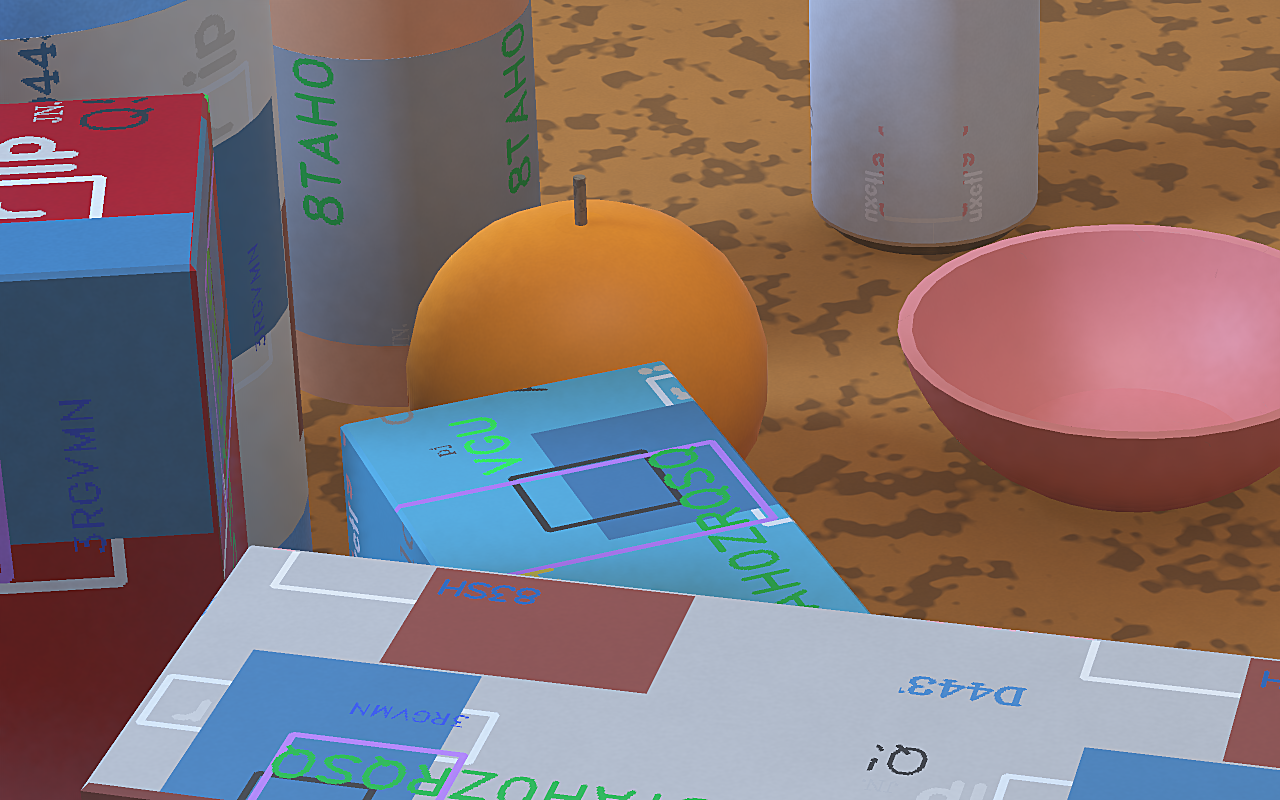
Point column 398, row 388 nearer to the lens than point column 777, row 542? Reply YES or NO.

NO.

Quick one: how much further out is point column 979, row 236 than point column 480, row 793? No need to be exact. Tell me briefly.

Looks like 48 centimetres.

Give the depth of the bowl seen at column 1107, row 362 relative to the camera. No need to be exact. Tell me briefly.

Estimated at 92 centimetres.

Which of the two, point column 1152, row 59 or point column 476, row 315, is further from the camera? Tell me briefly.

The more distant is point column 1152, row 59.

